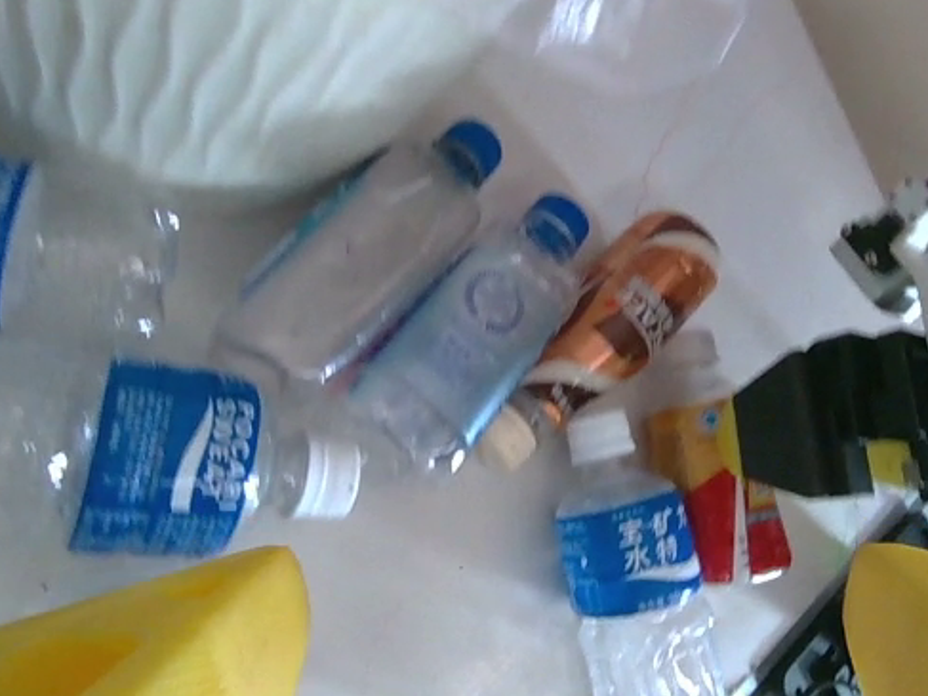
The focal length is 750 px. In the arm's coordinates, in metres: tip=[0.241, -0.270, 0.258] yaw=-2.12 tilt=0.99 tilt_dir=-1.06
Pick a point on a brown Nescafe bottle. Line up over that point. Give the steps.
Brown Nescafe bottle: pixel (620, 307)
Spot straight below the gripper: (193, 592)
Offset right in the image ~ 0.162 m
Offset up in the image ~ 0.128 m
Image right, in the arm's axes = (cos(yaw), sin(yaw)) = (cos(-2.12), sin(-2.12)) = (-0.522, -0.853)
Image up, in the arm's axes = (-sin(yaw), cos(yaw)) = (0.853, -0.522)
Move = offset right * image right + offset up * image up = 0.162 * (-0.522, -0.853) + 0.128 * (0.853, -0.522) = (0.025, -0.205) m
New position = tip + move = (0.241, -0.270) + (0.025, -0.205) = (0.266, -0.475) m
Length of the move = sqrt(0.025**2 + (-0.205)**2) = 0.207 m
Already lined up (within 0.02 m)? 0.207 >= 0.02, so no
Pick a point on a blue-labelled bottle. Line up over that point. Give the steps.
Blue-labelled bottle: pixel (629, 557)
Spot straight below the gripper: (193, 592)
Offset right in the image ~ 0.162 m
Offset up in the image ~ 0.013 m
Image right, in the arm's axes = (cos(yaw), sin(yaw)) = (cos(-2.12), sin(-2.12)) = (-0.522, -0.853)
Image up, in the arm's axes = (-sin(yaw), cos(yaw)) = (0.853, -0.522)
Move = offset right * image right + offset up * image up = 0.162 * (-0.522, -0.853) + 0.013 * (0.853, -0.522) = (-0.073, -0.145) m
New position = tip + move = (0.241, -0.270) + (-0.073, -0.145) = (0.168, -0.415) m
Length of the move = sqrt((-0.073)**2 + (-0.145)**2) = 0.162 m
Already lined up (within 0.02 m)? 0.162 >= 0.02, so no
